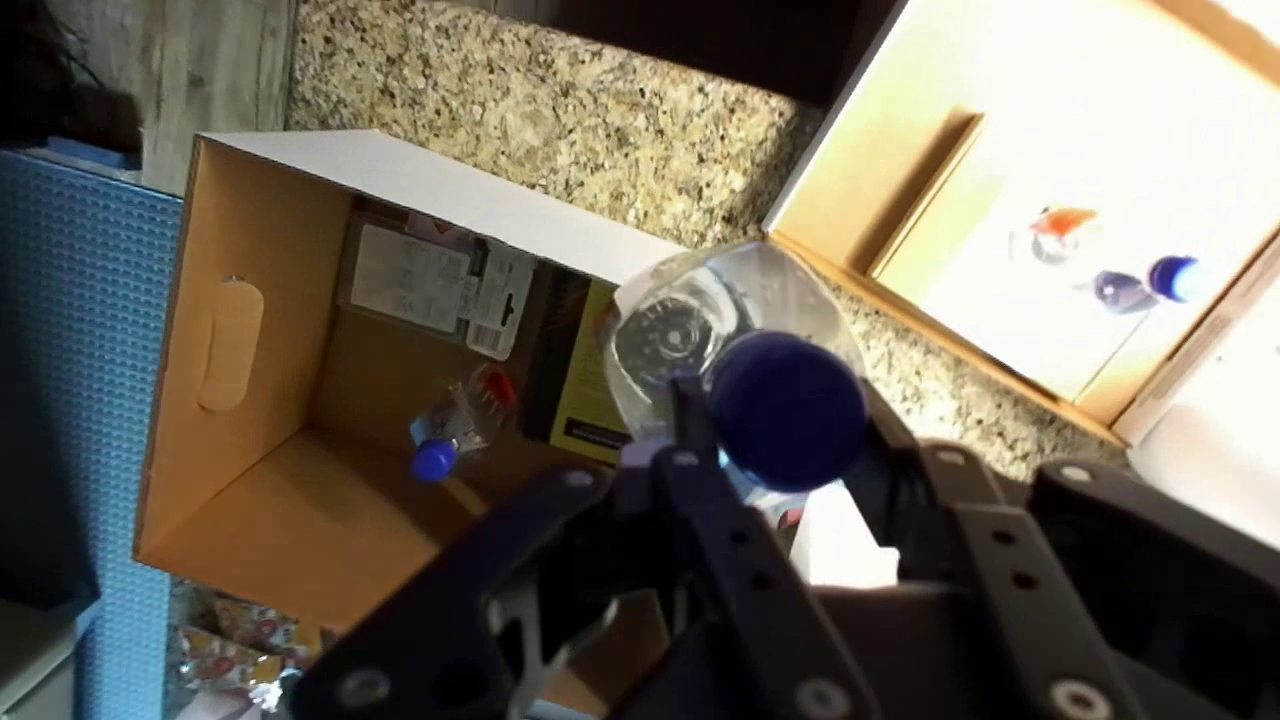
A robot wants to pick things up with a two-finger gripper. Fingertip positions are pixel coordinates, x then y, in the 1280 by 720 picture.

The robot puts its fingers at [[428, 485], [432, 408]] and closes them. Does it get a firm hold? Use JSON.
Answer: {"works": true}

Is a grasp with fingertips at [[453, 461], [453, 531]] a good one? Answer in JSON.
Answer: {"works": false, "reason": "finger_hits_object"}

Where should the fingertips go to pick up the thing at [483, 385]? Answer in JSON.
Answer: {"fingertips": [[402, 427], [469, 483]]}

